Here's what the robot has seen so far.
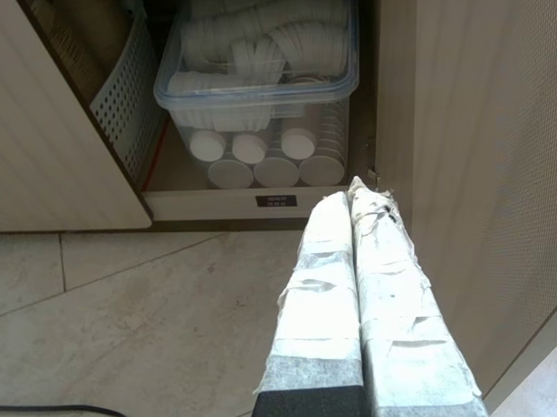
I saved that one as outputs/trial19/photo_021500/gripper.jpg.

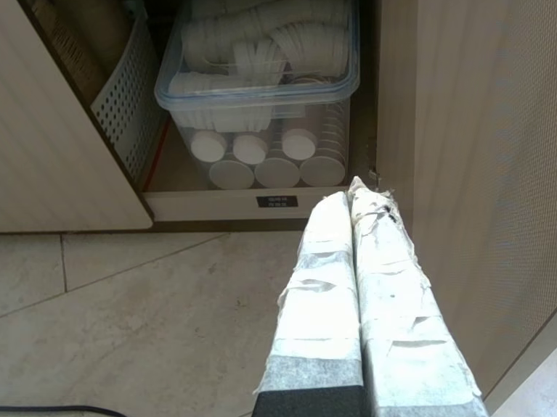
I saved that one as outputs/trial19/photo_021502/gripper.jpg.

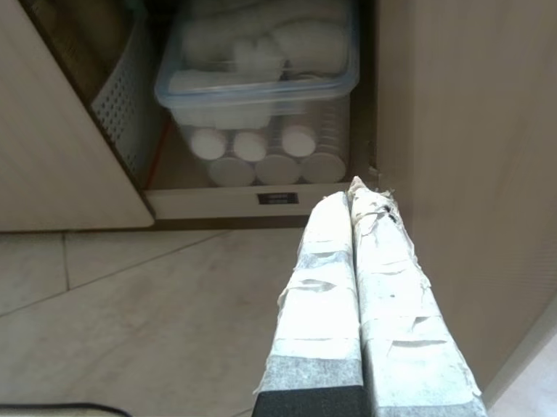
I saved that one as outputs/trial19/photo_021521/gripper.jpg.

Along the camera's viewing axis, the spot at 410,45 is 375 mm out.
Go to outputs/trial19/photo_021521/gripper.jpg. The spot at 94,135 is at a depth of 702 mm.
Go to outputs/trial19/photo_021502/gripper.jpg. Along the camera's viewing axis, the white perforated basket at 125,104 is 836 mm out.
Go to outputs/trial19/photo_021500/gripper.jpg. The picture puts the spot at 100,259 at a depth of 921 mm.
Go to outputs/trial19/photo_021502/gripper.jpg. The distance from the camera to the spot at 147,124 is 931 mm.
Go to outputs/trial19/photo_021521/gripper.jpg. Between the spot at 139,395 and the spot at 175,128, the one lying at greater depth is the spot at 175,128.
